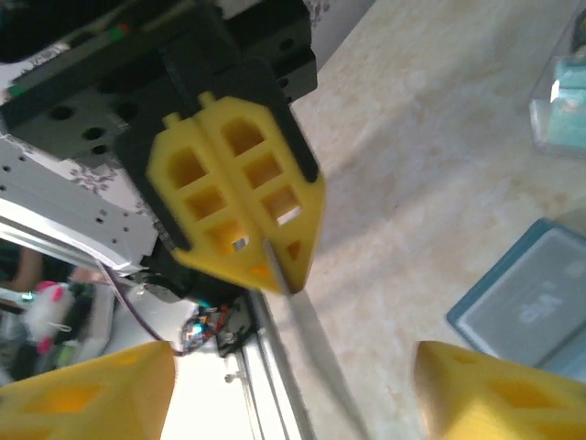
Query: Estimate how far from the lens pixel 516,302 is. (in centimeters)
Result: 24.3
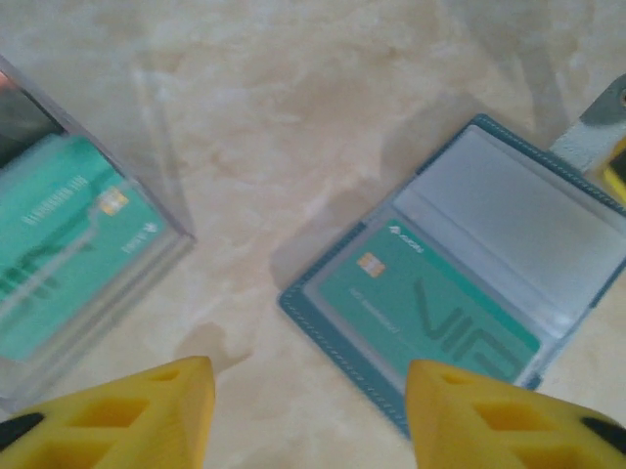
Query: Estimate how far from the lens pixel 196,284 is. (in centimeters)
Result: 18.5
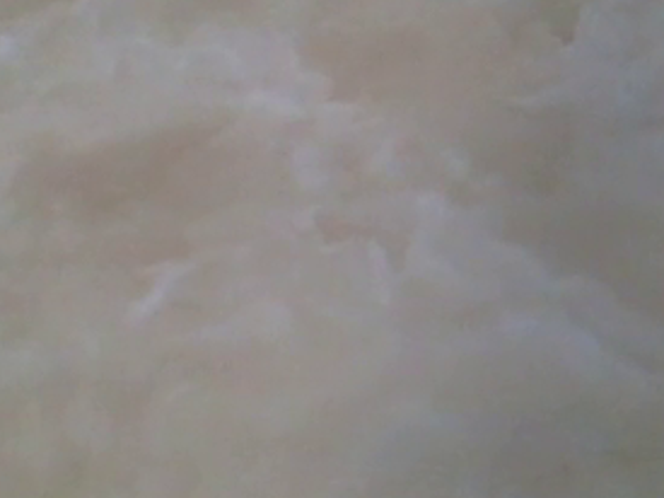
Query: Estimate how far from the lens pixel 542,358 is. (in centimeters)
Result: 18.7
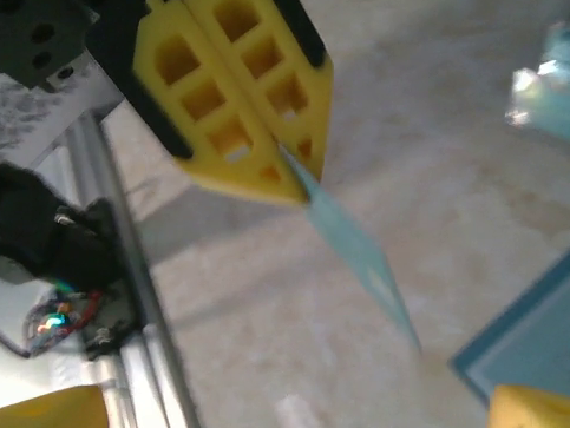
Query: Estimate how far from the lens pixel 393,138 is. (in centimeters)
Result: 37.4
